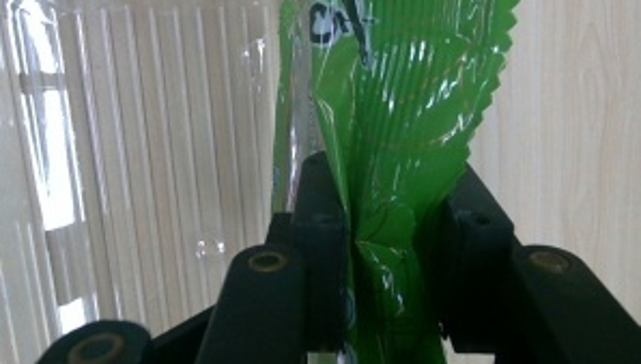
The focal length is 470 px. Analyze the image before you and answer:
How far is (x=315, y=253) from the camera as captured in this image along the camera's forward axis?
2.96 inches

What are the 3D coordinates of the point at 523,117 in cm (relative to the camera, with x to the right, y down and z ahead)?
(11.7, -3.7, 26.2)

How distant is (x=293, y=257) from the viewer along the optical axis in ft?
0.234

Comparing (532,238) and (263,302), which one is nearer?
(263,302)

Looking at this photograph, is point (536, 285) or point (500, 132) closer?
point (536, 285)

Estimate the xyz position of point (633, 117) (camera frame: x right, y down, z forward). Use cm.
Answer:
(19.4, -4.0, 27.8)

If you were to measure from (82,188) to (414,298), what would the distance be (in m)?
0.190

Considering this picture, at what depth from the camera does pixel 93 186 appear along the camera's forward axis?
0.222m

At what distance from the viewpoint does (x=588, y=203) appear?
0.282 m

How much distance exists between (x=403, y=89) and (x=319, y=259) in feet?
0.099

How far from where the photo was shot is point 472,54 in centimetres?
7.2

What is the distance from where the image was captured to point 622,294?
30.2 cm

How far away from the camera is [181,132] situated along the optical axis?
0.225m

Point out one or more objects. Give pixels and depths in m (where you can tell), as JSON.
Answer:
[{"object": "clear plastic bin", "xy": [102, 117]}, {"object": "green snack bag", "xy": [401, 63], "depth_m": 0.073}]

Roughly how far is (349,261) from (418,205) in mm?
15

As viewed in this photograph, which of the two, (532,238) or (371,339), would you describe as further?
(532,238)

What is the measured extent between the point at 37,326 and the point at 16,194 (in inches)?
2.51

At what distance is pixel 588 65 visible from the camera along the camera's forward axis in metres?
0.264
